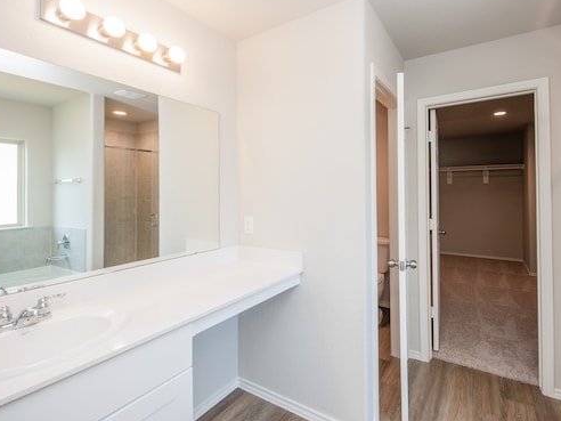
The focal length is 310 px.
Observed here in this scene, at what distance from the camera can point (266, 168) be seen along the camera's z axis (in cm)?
202

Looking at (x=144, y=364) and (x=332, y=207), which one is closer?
(x=144, y=364)

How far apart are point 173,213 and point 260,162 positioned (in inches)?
24.8

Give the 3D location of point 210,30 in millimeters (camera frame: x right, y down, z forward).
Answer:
(-446, -1163, 1957)

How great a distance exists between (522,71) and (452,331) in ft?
7.45

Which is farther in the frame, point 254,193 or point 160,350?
point 254,193

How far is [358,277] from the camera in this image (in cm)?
166

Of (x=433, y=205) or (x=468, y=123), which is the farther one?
(x=468, y=123)

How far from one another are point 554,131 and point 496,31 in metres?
0.76

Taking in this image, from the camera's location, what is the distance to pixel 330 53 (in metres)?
1.70

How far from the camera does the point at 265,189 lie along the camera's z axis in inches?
80.0

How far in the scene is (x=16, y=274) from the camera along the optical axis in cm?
128

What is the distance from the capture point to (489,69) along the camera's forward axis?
6.76 ft

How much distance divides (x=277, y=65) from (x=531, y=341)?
10.2ft

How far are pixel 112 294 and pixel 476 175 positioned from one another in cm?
631

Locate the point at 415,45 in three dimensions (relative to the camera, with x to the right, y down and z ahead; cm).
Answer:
(100, -122, 214)

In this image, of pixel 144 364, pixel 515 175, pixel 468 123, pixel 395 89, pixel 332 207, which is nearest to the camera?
pixel 144 364

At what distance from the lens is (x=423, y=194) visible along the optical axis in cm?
235

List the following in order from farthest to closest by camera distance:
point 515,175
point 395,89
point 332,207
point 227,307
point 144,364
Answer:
point 515,175 → point 395,89 → point 332,207 → point 227,307 → point 144,364

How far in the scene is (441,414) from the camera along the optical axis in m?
1.85

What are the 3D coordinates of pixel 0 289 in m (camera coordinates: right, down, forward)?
(-1.03, 0.29, 1.22)

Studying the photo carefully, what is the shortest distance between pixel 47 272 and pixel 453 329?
317 centimetres

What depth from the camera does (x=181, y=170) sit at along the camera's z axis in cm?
190
